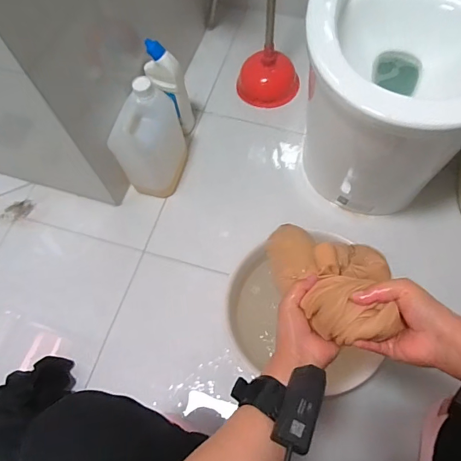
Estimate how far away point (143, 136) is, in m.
0.817
